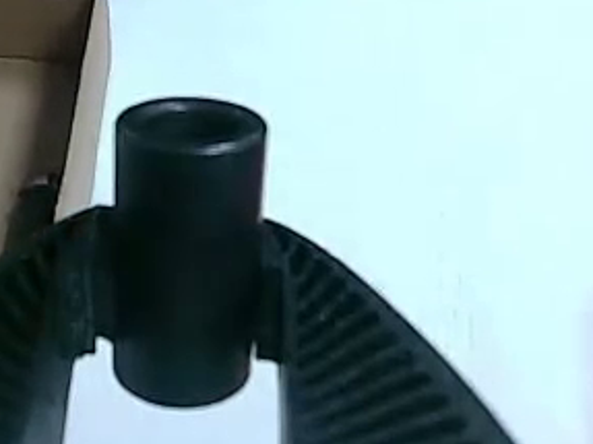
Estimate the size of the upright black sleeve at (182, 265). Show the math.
Real size ≈ 4.8 cm
Endpoints: (170, 408), (198, 97)
Apparent size = √((198 − 170)² + (408 − 97)²) = 312 px
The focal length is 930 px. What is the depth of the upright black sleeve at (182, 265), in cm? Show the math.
Distance = focal length × real size / apparent size = 930 × 4.8 / 312 = 14.3 cm
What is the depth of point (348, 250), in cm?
37.3
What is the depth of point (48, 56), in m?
0.42
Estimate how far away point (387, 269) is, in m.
0.37
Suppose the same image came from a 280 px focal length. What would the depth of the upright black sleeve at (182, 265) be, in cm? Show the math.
Distance = focal length × real size / apparent size = 280 × 4.8 / 312 = 4.3 cm
